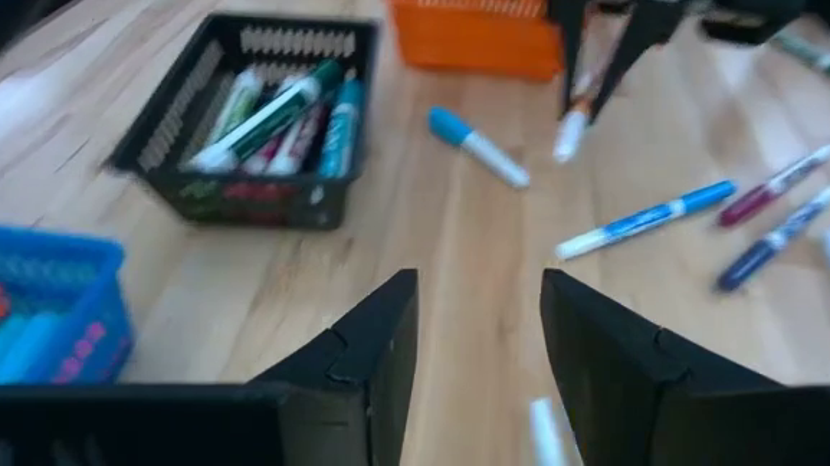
Prompt: The black bin near (275,43) width (meters)? Format: JSON
Response: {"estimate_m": 0.112}

